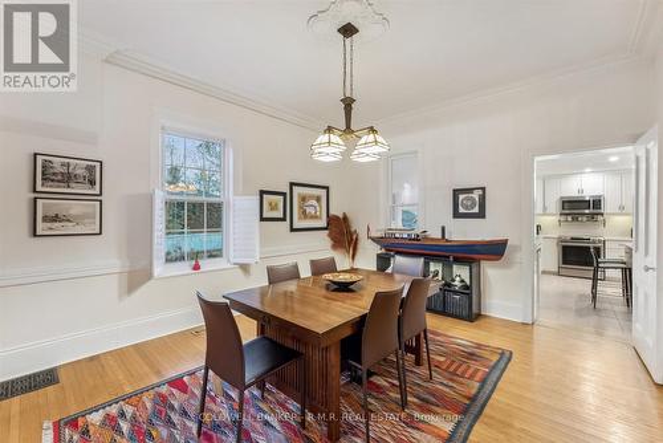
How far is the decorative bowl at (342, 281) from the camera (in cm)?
251.8
